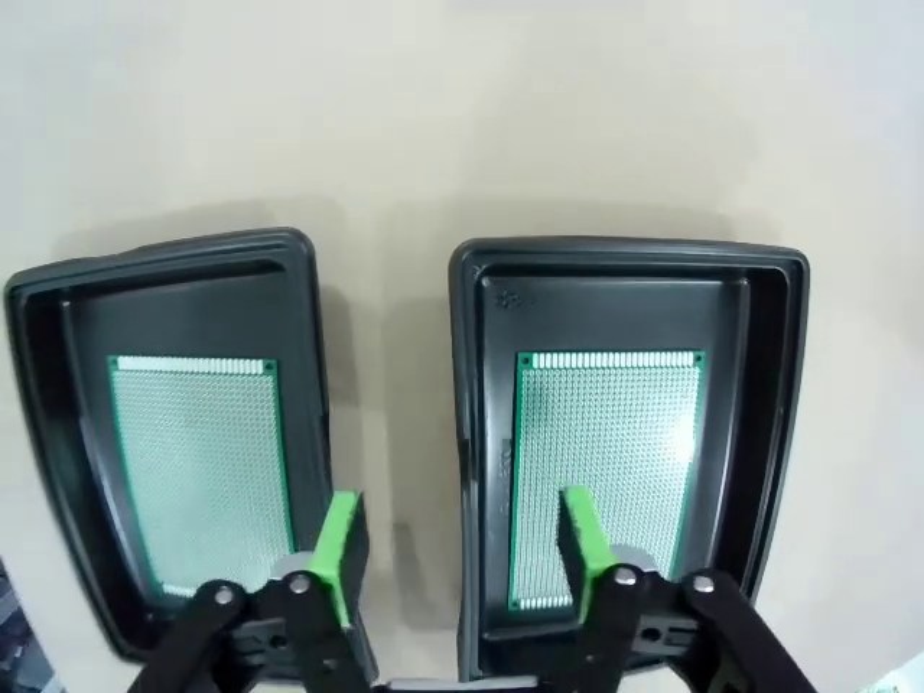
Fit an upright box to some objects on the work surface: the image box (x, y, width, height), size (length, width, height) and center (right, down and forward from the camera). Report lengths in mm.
1. black plastic tray: [6, 228, 326, 433], [184, 138, 30], [-112, 54, 184] mm
2. black plastic tray: [449, 237, 359, 443], [189, 135, 36], [65, 55, 192] mm

